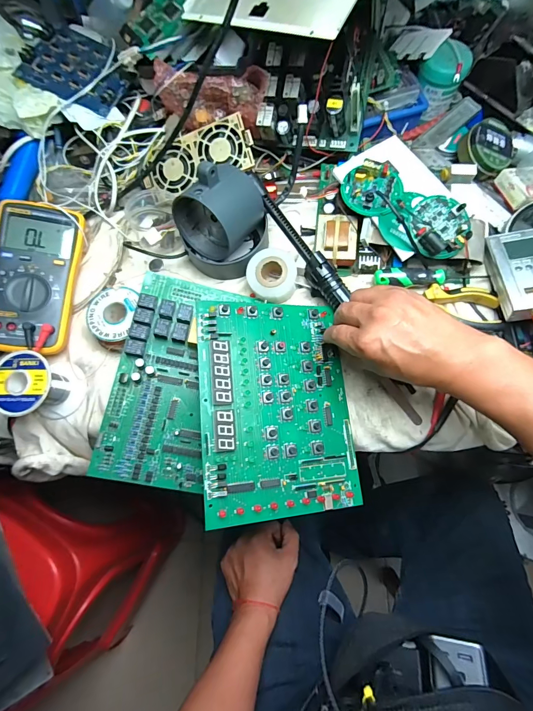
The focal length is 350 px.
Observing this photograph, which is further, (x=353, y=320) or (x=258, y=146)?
(x=258, y=146)

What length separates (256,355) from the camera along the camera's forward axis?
0.364 metres

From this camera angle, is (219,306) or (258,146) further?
(258,146)

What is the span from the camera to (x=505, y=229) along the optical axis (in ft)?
1.426

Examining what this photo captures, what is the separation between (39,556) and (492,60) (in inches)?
38.51

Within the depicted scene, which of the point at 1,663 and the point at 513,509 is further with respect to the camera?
the point at 513,509

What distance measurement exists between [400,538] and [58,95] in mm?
827

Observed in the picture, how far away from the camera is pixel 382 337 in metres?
0.300

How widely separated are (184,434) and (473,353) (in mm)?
286

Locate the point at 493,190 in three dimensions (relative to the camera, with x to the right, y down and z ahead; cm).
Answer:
(30.5, -22.2, 46.9)

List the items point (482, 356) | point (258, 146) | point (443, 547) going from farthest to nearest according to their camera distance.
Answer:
point (443, 547) > point (258, 146) > point (482, 356)

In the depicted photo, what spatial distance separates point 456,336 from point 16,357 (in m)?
0.422

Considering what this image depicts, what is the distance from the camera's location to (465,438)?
382 millimetres

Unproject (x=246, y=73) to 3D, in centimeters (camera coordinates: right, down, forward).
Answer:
(-2.3, -32.6, 40.3)

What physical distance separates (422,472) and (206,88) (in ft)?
3.376

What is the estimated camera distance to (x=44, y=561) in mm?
546

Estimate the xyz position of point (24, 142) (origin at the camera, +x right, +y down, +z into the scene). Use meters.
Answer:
(-0.312, -0.275, 0.450)

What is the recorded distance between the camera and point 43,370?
1.138 feet

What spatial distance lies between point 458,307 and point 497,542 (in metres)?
0.355

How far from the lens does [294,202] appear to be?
0.464 meters

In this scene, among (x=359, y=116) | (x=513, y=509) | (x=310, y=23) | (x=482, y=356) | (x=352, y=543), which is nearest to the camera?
(x=482, y=356)

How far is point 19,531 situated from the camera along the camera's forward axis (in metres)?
0.556

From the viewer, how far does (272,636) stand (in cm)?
43.9
